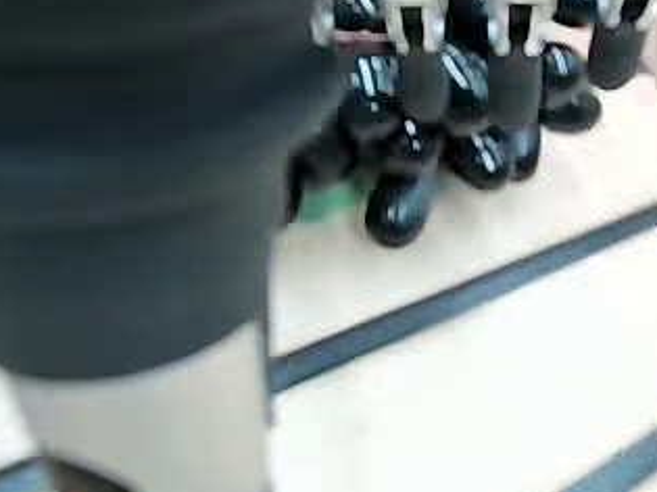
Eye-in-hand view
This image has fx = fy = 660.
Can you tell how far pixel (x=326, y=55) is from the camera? 2.3in from the camera.
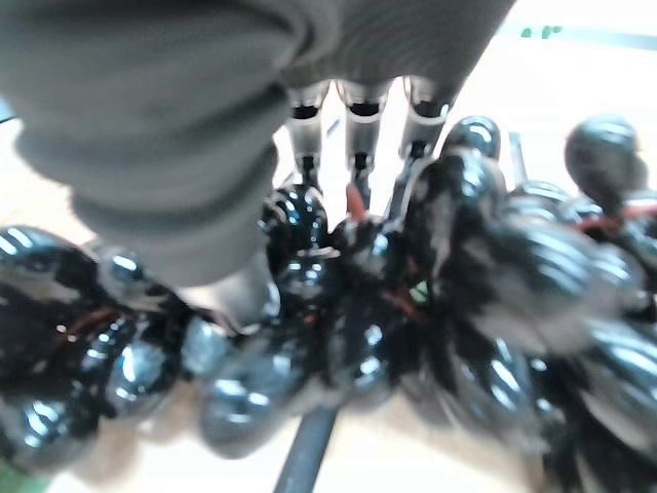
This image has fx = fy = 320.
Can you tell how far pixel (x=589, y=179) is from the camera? 4.7in from the camera.
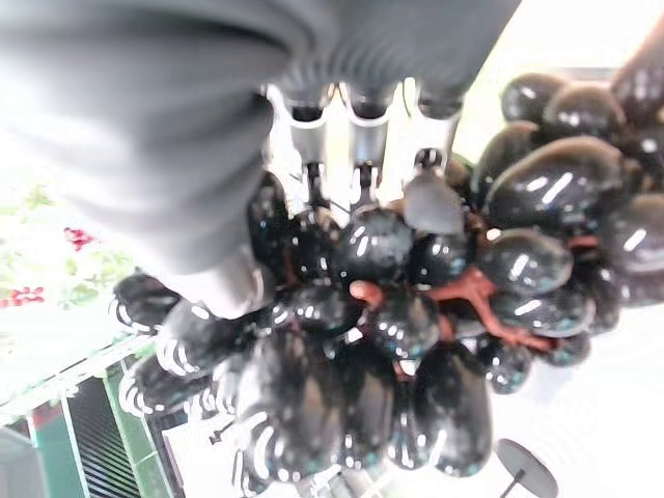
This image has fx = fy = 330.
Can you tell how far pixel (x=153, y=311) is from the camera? 3.9in from the camera.
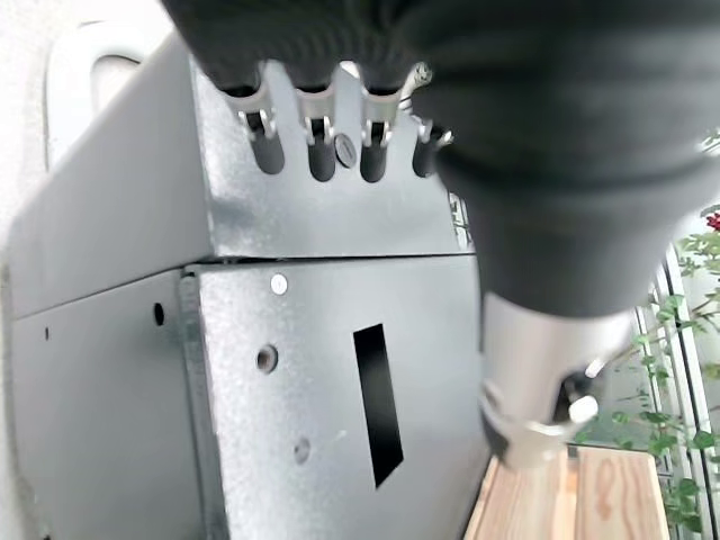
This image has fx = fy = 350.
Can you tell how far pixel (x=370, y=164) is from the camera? 6.5in from the camera.
